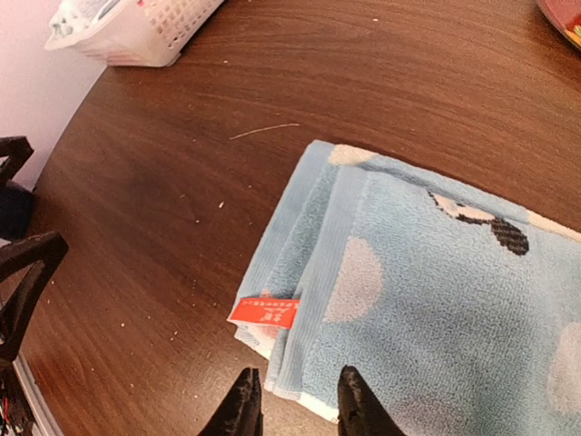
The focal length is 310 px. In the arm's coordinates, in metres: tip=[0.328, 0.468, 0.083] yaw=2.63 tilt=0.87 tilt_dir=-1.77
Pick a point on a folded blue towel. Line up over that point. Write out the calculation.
Folded blue towel: at (426, 272)
Going straight down, the gripper lands at: (335, 367)
Gap right in the image ~ 0.046 m
Gap up in the image ~ 0.039 m
Image right, in the arm's axes = (cos(yaw), sin(yaw)) = (cos(2.63), sin(2.63)) = (-0.872, 0.490)
Image up, in the arm's axes = (-sin(yaw), cos(yaw)) = (-0.490, -0.872)
Move = gap right * image right + gap up * image up = 0.046 * (-0.872, 0.490) + 0.039 * (-0.490, -0.872) = (-0.059, -0.011) m
Goal = tip + move = (0.328, 0.468) + (-0.059, -0.011) = (0.269, 0.457) m
Distance to move = sqrt((-0.059)**2 + (-0.011)**2) = 0.060 m
Lined up before moving (within 0.02 m)? 0.060 >= 0.02, so no
